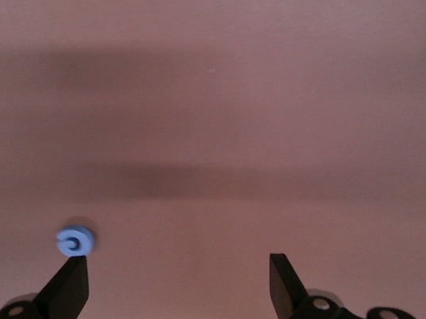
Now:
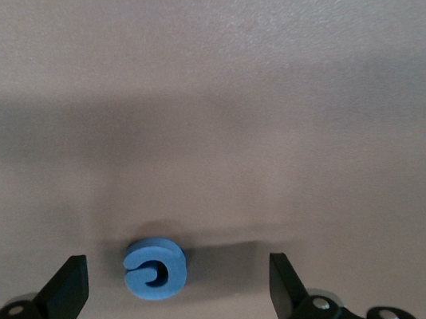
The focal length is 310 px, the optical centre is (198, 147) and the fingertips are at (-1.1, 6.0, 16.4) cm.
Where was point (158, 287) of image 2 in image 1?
[76, 251]
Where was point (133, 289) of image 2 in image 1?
[62, 250]
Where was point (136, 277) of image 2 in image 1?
[64, 244]
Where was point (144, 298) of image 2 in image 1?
[68, 256]
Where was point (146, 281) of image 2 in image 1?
[69, 247]
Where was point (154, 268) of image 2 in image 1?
[74, 241]
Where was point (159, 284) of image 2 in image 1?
[76, 249]
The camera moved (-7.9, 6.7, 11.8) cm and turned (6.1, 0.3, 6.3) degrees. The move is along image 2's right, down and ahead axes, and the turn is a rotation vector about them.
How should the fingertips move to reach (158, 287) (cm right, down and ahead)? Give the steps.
In image 1: (76, 251)
Lens distortion: small
Corrected for the turn = (76, 251) rotated by (-6.1, -0.3, -6.3) degrees = (83, 303)
Disparity in x = 83 - 158 = -75 px
Pixels from centre = 83 - 198 = -115 px
Depth = (focal length × move right - pixels from centre × move ahead) / disparity = (310 × (-7.9) - (-115) × 11.8) / (-75) = (-2449 - (-1357)) / (-75) = -1092 / (-75) = 14.6 cm
Right of the camera = (x - centre x) × depth / focal length = (158 - 198) × 14.6 / 310 = -1.9 cm
Down from the camera = (y - centre y) × depth / focal length = (287 - 147) × 14.6 / 310 = 6.6 cm
Offset = (right, down, depth) - fingertips = (-1.9, 6.6, 14.6) - (-1.1, 6.0, 16.4) = (-0.8, 0.6, -1.8) cm
Would closing now pinch that exact spot? yes
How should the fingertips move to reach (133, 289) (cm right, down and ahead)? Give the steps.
In image 1: (62, 250)
Lens distortion: small
Corrected for the turn = (62, 250) rotated by (-6.1, -0.3, -6.3) degrees = (68, 304)
Disparity in x = 68 - 133 = -65 px
Pixels from centre = 68 - 198 = -130 px
Depth = (focal length × move right - pixels from centre × move ahead) / disparity = (310 × (-7.9) - (-130) × 11.8) / (-65) = (-2449 - (-1534)) / (-65) = -915 / (-65) = 14.1 cm
Right of the camera = (x - centre x) × depth / focal length = (133 - 198) × 14.1 / 310 = -3.0 cm
Down from the camera = (y - centre y) × depth / focal length = (289 - 147) × 14.1 / 310 = 6.5 cm
Offset = (right, down, depth) - fingertips = (-3.0, 6.5, 14.1) - (-1.1, 6.0, 16.4) = (-1.9, 0.5, -2.3) cm
Would closing now pinch that exact spot? yes
